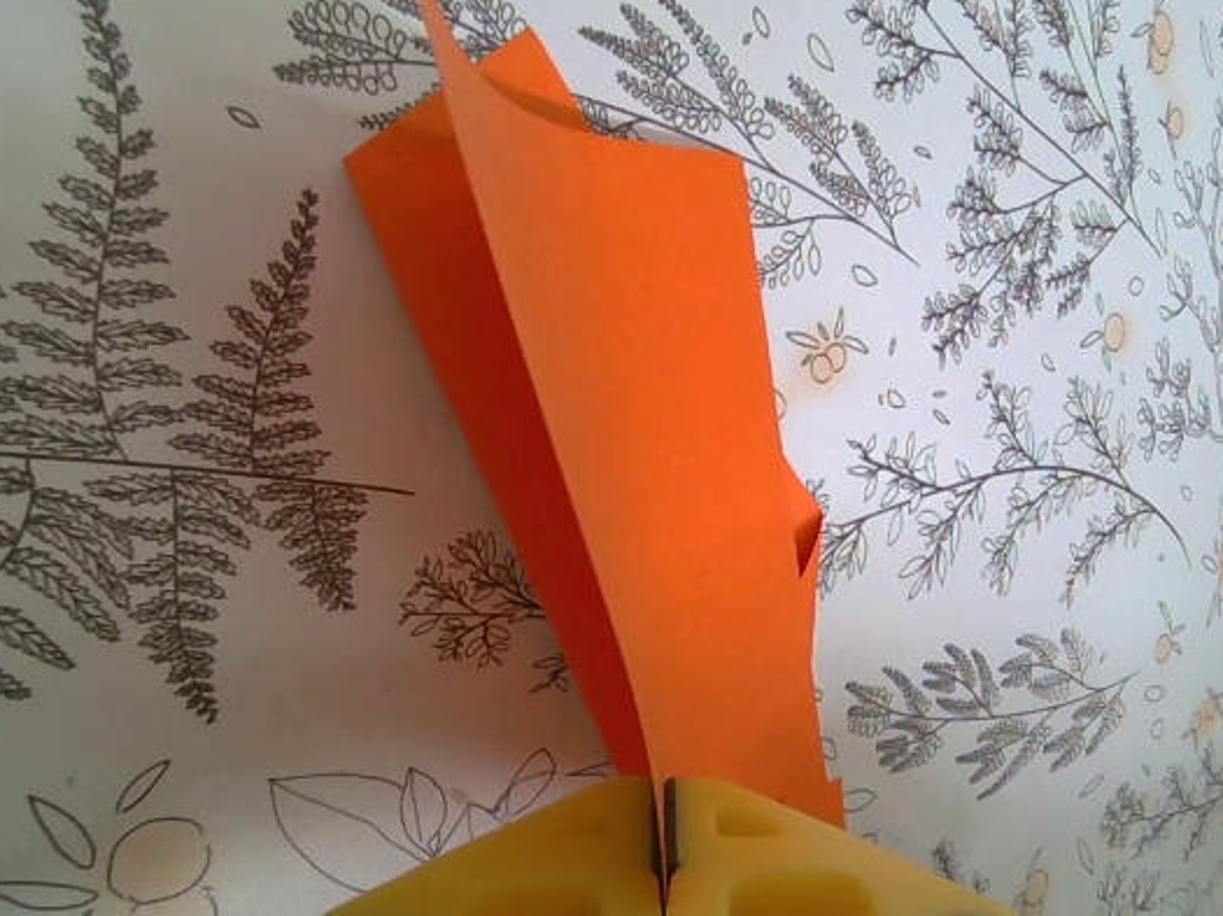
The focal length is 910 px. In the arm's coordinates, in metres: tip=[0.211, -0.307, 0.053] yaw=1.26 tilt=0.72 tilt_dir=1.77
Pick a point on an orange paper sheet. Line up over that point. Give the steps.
Orange paper sheet: at (574, 271)
Going straight down, the gripper lands at: (487, 714)
Offset right in the image ~ 0.009 m
Offset up in the image ~ 0.058 m
Image right, in the arm's axes = (cos(yaw), sin(yaw)) = (cos(1.26), sin(1.26)) = (0.306, 0.952)
Image up, in the arm's axes = (-sin(yaw), cos(yaw)) = (-0.952, 0.306)
Move = offset right * image right + offset up * image up = 0.009 * (0.306, 0.952) + 0.058 * (-0.952, 0.306) = (-0.052, 0.026) m
Target = tip + move = (0.211, -0.307) + (-0.052, 0.026) = (0.159, -0.281) m
Distance to move = sqrt((-0.052)**2 + 0.026**2) = 0.058 m
Lined up to begin with (within 0.02 m)? 0.058 >= 0.02, so no
